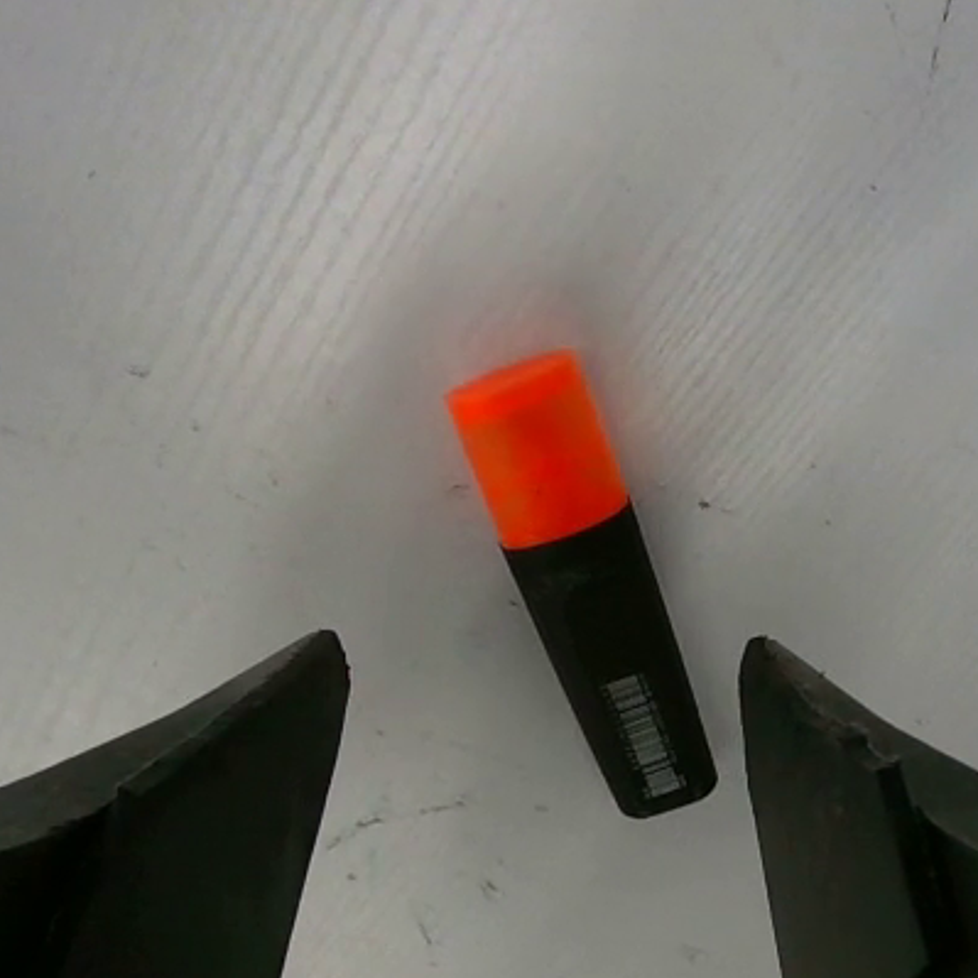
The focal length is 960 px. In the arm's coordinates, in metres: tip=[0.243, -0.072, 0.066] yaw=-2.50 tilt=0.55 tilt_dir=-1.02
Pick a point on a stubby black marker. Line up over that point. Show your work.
Stubby black marker: at (528, 420)
Where the gripper would land: (539, 567)
Gap right in the picture ≈ -0.001 m
Gap up in the picture ≈ 0.030 m
Picture right, in the arm's axes = (cos(yaw), sin(yaw)) = (cos(-2.50), sin(-2.50)) = (-0.801, -0.598)
Picture up, in the arm's axes = (-sin(yaw), cos(yaw)) = (0.598, -0.801)
Move = gap right × picture right + gap up × picture up = -0.001 × (-0.801, -0.598) + 0.030 × (0.598, -0.801) = (0.019, -0.023) m
Target = tip + move = (0.243, -0.072) + (0.019, -0.023) = (0.262, -0.095) m
Distance to move = √(0.019² + (-0.023)²) = 0.030 m
Lined up before the move (within 0.02 m)? 0.030 ≥ 0.02, so no
